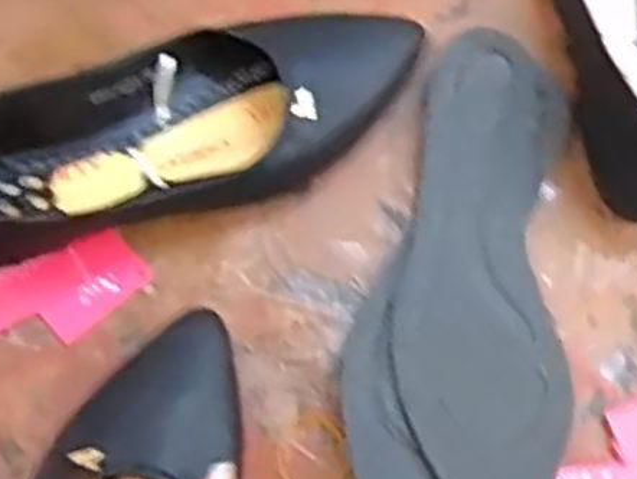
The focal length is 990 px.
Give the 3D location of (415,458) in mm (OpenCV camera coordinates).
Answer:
(45, 100, 459)

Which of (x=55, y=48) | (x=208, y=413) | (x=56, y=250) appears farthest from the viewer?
(x=55, y=48)

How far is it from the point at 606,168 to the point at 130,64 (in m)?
0.25

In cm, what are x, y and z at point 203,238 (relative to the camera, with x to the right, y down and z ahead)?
(-5.7, 0.0, 49.9)

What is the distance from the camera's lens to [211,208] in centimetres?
50.4

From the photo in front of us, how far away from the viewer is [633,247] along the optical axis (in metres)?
0.50

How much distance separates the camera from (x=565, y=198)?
1.675ft

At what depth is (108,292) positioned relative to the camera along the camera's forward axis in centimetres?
48.5

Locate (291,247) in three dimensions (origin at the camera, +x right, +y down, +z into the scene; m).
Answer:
(-0.013, 0.004, 0.501)

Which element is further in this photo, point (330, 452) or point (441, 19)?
point (441, 19)

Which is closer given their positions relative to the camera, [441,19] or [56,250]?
[56,250]

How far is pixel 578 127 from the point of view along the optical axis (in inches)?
20.65

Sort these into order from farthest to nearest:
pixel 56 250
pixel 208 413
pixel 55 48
pixel 55 48 → pixel 56 250 → pixel 208 413

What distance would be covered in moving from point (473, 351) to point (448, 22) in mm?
190

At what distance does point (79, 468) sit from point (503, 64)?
0.29 m

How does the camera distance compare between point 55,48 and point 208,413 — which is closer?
point 208,413

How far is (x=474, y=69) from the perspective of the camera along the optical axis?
1.687 ft

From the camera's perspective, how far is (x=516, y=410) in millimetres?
465

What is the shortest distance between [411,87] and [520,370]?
6.08 inches

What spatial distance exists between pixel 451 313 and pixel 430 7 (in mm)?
186

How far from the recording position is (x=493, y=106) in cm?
51.4

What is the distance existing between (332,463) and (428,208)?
0.433ft

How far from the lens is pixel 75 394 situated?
47.4cm
